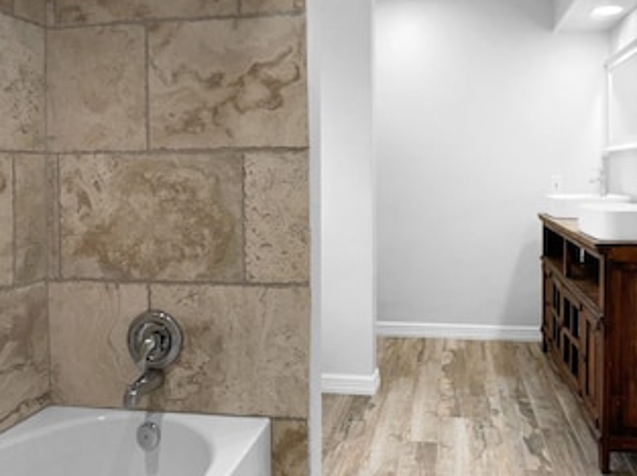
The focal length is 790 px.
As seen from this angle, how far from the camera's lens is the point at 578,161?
5.56 metres

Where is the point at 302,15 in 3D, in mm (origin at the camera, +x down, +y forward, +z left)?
(-610, 2195, 48)

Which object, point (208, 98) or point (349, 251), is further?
point (349, 251)

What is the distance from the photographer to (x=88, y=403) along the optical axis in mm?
2324

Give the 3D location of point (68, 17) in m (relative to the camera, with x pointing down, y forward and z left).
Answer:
(-0.64, 2.29, 0.73)

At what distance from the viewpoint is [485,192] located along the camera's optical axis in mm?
5667

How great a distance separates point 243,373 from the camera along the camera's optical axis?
2261 mm

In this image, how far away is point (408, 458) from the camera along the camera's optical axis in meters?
3.24

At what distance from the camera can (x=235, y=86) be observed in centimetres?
222

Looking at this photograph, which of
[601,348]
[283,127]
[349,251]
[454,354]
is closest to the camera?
[283,127]

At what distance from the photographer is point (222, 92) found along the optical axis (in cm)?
223

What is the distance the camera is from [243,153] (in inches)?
87.7

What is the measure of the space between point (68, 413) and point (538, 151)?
419 cm

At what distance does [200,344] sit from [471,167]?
3.76 meters

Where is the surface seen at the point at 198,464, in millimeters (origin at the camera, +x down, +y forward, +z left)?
(616, 2110, 327)

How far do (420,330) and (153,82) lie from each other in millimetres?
3881

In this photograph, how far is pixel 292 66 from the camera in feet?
7.21

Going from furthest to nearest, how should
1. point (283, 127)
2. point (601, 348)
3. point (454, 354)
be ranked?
point (454, 354), point (601, 348), point (283, 127)

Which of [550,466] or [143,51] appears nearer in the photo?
[143,51]

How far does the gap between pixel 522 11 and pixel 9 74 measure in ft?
13.9

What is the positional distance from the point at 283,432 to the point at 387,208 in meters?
3.64

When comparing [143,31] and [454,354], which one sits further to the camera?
[454,354]

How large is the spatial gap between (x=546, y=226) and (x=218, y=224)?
3297 millimetres
